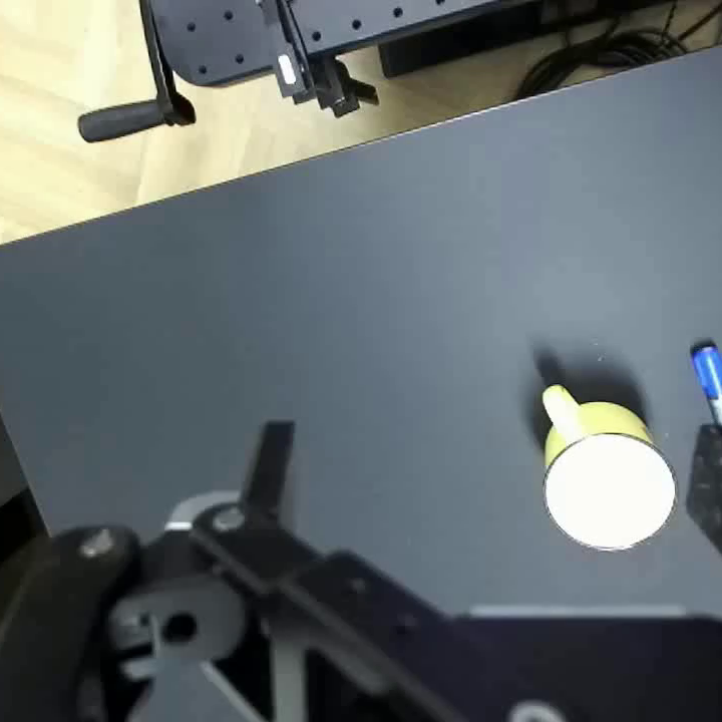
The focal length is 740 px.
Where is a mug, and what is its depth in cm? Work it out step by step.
Position in the image: (608, 475)
Opposite edges: (607, 402), (611, 550)
Span in pixels = √((611 - 607)² + (550 - 402)²) = 148 px
Physical span ≈ 11.7 cm
Depth = focal length · physical span / span in pixels = 740 · 11.7 / 148 = 58.5 cm
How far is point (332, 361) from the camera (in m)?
0.653
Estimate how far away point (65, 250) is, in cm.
67.2
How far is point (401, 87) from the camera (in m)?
1.306
